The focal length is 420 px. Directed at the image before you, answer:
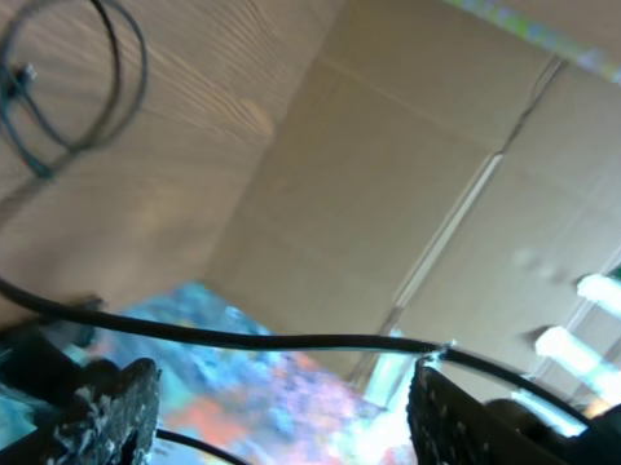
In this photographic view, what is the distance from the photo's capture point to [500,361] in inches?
36.03

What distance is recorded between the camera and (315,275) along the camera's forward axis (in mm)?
971

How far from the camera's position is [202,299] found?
1.034 m

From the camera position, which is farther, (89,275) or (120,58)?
(89,275)

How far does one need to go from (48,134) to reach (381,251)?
27.42 inches

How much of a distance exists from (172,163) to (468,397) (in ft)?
1.993

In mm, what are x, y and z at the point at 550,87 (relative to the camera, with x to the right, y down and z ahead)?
(468, -285, 841)

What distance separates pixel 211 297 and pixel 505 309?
0.665 metres

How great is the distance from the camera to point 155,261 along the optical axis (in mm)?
748

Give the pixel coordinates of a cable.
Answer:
(263, 339)

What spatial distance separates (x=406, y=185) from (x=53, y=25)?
71.8 cm

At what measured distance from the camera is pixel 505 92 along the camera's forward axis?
0.859 meters

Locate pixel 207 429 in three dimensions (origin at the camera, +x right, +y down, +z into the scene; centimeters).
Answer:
(-27.2, 51.9, 108.7)

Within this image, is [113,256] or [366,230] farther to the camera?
[366,230]

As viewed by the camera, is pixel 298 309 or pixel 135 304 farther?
pixel 298 309

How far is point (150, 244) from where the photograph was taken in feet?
2.291

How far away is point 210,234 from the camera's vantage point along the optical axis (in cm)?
92.2

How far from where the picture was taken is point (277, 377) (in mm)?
1031
